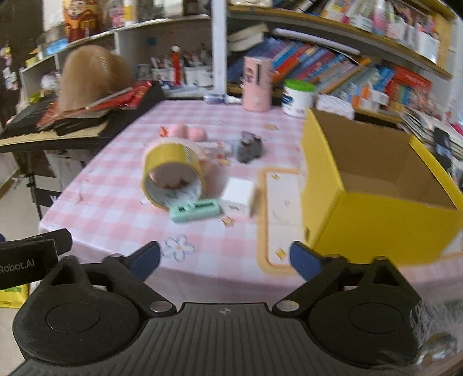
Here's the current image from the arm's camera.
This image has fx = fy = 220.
[request] In terms of distance to the camera, which is greater: the bench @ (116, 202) or the open yellow box? Tell me briefly.
[reply] It would be the bench.
[request] how long is the thing, the mint case
Tell me briefly.
[reply] Roughly 2.8 inches.
[request] How far apart, point to point, are the mint case @ (195, 210) and the yellow tape roll @ (173, 176)? Tell me briefly.
[reply] 2.7 inches
[request] What would you say the width of the mint case is? Tell me briefly.
[reply] About 1.1 inches across.
